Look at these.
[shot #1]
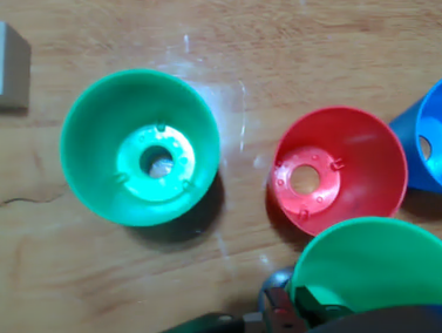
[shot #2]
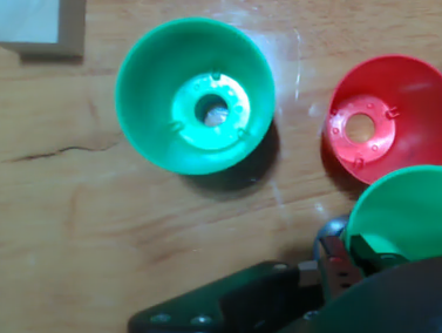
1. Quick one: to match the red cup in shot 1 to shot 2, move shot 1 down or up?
up
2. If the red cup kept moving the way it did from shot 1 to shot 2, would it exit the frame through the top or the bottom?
the top
